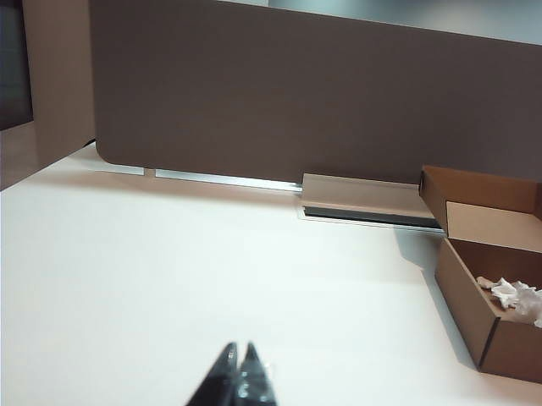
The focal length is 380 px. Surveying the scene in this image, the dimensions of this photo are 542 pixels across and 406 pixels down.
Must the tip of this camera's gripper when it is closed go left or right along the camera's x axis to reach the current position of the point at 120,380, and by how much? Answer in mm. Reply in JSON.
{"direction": "left", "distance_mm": 120}

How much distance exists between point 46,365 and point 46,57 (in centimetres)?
158.0

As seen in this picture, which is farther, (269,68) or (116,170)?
(116,170)

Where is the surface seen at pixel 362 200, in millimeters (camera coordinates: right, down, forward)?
(173, -8, 782)

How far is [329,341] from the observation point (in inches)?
15.38

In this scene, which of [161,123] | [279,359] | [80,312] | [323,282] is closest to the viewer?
[279,359]

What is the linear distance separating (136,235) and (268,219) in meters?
0.217

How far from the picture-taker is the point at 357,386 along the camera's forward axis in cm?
33.9

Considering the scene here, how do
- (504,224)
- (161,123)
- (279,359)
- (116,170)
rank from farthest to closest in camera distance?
(116,170) > (161,123) > (504,224) > (279,359)

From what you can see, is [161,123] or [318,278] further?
[161,123]

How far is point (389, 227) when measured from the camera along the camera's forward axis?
696 millimetres

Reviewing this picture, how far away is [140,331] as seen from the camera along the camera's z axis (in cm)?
37.2

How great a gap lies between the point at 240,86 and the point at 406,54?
312mm

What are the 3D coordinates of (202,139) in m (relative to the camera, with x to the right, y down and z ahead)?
(-0.151, -0.129, 0.772)

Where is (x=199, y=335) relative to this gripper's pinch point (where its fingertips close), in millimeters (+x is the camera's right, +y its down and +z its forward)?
(-68, 91, 282)

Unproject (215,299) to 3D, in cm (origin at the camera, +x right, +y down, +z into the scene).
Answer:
(-7.0, 10.8, 43.2)

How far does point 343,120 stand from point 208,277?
0.437 metres

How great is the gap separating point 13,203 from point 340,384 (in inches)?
22.33

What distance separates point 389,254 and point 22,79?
166.5 cm

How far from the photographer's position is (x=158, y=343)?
36.1 centimetres

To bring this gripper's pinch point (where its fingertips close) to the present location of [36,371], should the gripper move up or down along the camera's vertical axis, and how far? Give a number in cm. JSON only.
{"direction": "down", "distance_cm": 10.0}

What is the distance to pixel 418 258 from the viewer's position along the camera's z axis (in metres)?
0.592

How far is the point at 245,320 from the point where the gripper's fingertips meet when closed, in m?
0.323

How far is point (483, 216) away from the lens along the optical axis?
630 millimetres

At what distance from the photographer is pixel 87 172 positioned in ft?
2.592

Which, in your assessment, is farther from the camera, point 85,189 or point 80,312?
point 85,189

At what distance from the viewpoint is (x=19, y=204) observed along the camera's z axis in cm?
60.9
